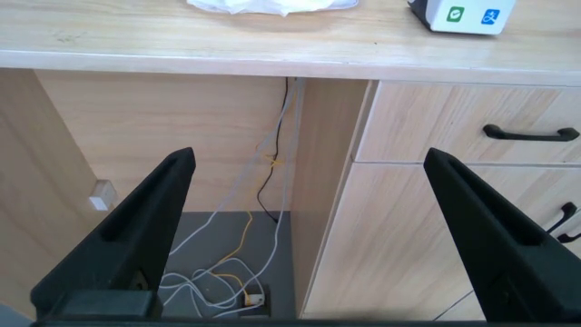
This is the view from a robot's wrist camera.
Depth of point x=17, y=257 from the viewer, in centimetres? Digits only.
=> 75.2
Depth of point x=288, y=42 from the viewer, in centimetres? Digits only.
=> 33.9
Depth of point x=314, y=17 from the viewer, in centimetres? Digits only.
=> 38.1
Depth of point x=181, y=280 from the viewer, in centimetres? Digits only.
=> 107.1
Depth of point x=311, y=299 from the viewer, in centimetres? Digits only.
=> 76.6
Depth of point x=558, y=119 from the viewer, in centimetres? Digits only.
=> 40.7
